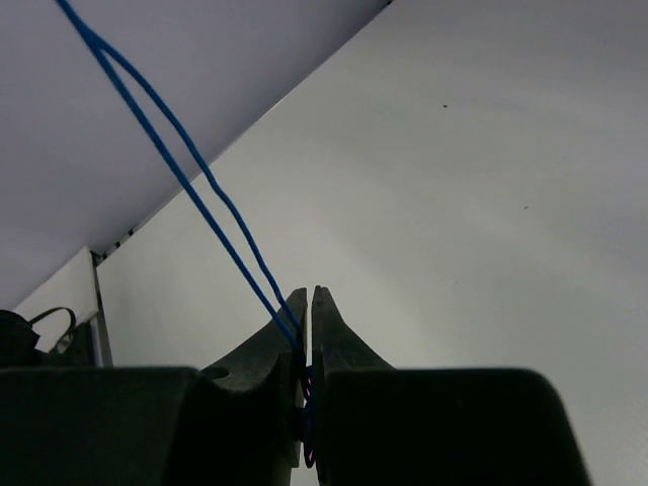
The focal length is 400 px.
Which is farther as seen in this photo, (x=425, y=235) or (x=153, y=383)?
(x=425, y=235)

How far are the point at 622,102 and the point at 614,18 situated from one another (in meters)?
0.129

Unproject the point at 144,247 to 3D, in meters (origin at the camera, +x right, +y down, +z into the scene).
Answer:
(-0.268, 0.002, 0.587)

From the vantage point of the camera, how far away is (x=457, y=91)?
451mm

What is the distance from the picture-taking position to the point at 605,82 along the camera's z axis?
1.184 feet

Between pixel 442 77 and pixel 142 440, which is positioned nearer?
pixel 142 440

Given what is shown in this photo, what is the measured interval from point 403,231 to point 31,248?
62.7 cm

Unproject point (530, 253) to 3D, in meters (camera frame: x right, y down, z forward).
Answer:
(0.155, 0.006, 0.303)

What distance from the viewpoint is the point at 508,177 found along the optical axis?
35.1 centimetres

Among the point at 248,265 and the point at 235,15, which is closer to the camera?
the point at 248,265

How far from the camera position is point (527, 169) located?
0.348 meters

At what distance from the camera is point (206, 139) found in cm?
69.7

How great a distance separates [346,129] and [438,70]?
133mm

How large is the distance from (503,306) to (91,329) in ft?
1.652

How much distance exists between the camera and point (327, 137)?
52.2 cm

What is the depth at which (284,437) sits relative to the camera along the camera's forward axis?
0.067m

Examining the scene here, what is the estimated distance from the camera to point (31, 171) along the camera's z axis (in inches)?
23.61

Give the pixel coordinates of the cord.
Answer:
(183,180)
